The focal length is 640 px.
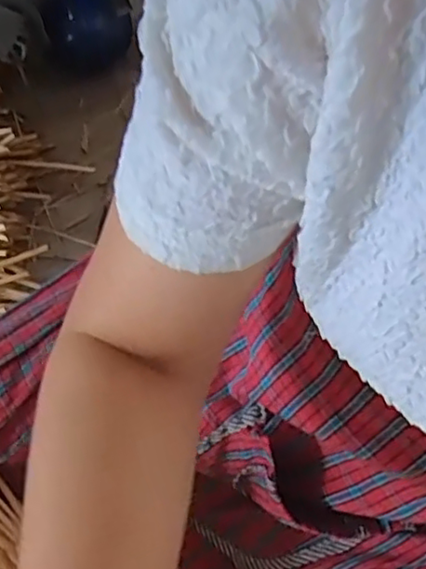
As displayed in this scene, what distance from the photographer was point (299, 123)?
0.722ft

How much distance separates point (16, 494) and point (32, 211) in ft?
1.646

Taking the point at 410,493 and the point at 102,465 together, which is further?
the point at 410,493

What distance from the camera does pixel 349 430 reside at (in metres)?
0.407

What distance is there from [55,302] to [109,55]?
0.578 meters

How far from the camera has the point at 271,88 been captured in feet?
0.691

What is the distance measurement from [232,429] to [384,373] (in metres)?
0.198

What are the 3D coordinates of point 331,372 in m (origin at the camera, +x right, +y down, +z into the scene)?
(0.074, 0.056, 0.405)

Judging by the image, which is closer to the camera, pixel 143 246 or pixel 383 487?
pixel 143 246

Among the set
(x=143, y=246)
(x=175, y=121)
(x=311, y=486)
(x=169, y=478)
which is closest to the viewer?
(x=175, y=121)

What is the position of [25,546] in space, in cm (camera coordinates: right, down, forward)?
(-7.5, 10.5, 25.0)

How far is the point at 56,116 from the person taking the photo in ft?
3.294

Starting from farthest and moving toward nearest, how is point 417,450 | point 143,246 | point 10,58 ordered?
1. point 10,58
2. point 417,450
3. point 143,246

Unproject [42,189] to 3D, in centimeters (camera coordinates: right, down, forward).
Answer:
(-25.3, -14.0, 93.6)

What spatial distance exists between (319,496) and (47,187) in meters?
0.649

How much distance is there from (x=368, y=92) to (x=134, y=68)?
89.4cm

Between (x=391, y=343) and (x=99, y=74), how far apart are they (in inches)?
33.10

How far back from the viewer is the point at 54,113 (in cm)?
99.7

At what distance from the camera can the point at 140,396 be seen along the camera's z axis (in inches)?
11.46

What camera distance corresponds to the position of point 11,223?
90.4 cm

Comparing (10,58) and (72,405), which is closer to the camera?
(72,405)

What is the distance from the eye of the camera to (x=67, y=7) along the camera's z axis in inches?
35.54

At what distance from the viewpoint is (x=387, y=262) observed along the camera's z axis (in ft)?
0.816
